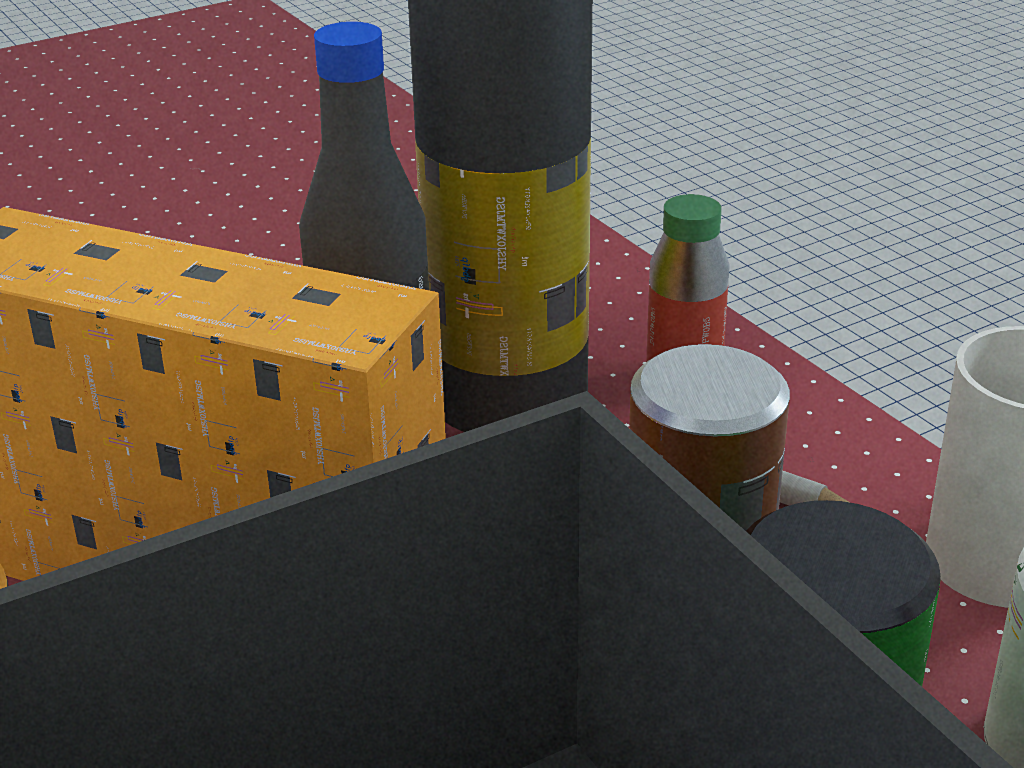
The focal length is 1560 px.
Q1. Is it the case that the box at (188, 384) is closer to the camera than the bottle at (688, 277)? Write 1 for yes and 0 for no.
A1. 1

Q2. Which one is closer up, point (980, 318) or point (917, 536)?
A2. Closer: point (917, 536)

Q3. Give the depth of point (882, 40) relative to the camera. Measure in cm.
A3. 375.7 centimetres.

Q4. Figure out whether point (689, 12) or point (622, 630) is nearer the camera.
A4. Point (622, 630) is in front.

Q5. Tell me the distance from the viewpoint to point (691, 503). Measure in cm.
A5. 50.1 centimetres.

Q6. Depth to point (979, 352), please. Measure in cm.
A6. The depth is 70.7 centimetres.

